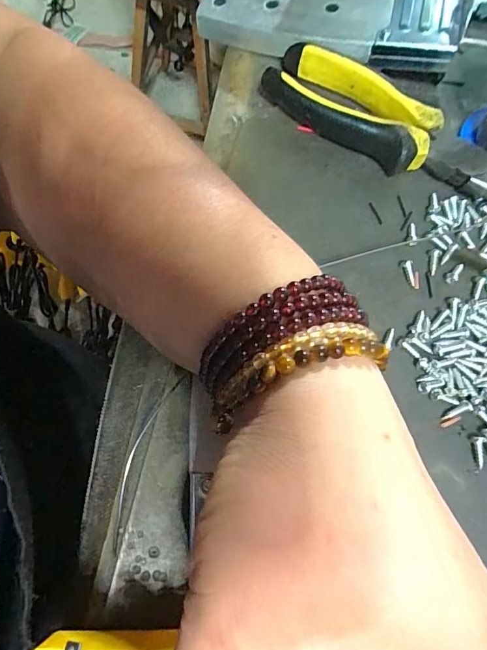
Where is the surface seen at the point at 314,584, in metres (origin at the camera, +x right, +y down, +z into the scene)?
(0.013, 0.050, 0.077)

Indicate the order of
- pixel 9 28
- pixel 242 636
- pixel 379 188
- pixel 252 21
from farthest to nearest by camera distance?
pixel 252 21
pixel 379 188
pixel 9 28
pixel 242 636

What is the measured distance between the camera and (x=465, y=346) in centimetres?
20.9

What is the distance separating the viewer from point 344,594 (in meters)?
0.077

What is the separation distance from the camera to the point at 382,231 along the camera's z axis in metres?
0.233

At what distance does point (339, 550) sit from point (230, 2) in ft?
1.077

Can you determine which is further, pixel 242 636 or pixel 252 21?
pixel 252 21

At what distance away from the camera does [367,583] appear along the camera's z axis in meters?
0.078

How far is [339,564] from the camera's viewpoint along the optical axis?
78 millimetres

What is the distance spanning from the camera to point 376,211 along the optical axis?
0.238 meters

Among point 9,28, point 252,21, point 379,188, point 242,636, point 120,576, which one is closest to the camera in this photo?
point 242,636

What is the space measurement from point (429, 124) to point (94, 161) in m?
0.190

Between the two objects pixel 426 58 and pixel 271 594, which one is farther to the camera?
pixel 426 58

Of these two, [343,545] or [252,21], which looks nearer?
[343,545]

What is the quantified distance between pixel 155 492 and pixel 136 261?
0.332 ft

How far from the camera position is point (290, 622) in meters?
0.075

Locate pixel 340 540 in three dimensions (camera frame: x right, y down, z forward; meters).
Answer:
(0.018, 0.043, 0.080)

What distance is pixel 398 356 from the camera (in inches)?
8.07

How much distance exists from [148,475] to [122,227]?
106mm

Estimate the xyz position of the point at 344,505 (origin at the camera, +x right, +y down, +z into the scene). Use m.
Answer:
(0.020, 0.037, 0.083)

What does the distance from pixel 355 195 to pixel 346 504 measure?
0.199 m

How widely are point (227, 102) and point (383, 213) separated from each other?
0.393 feet

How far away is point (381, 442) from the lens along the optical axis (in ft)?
0.311
